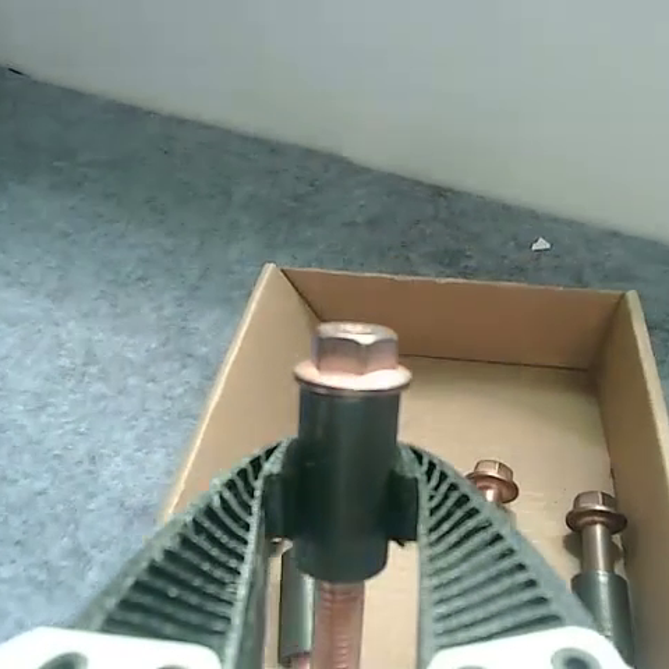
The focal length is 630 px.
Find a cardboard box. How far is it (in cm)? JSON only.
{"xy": [537, 377], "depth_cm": 28.4}
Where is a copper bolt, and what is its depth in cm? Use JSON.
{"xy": [494, 477], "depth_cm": 22.6}
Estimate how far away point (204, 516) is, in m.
0.10
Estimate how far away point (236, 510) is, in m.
0.10
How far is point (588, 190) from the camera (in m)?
0.36
